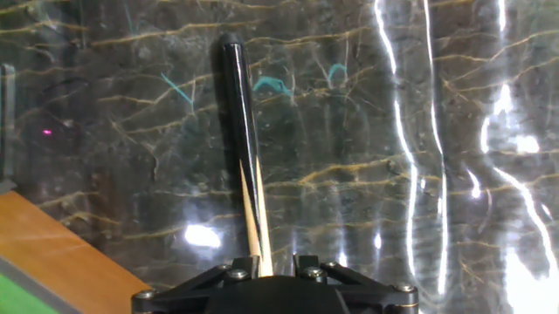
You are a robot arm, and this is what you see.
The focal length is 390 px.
Input: Estimate depth: the cue at pixel (240, 113). Round it.
Output: 30 centimeters
Input: Checking: how far is pixel (296, 143) from my camera right now? Round it.
Output: 31 centimeters
Input: camera to pixel (450, 41) distance pls
Round it.
Output: 30 centimeters
Input: what is distance between pixel (175, 169) and the cue at pixel (240, 113)
Round it.
Output: 7 centimeters
Input: From the camera, how far is pixel (371, 124)? Round it.
Output: 30 centimeters
Input: Now find how far pixel (80, 152) is from pixel (371, 124). Round it.
Output: 22 centimeters
Input: How far is pixel (80, 152) from where the picture was taken? Round it.
Output: 30 centimeters
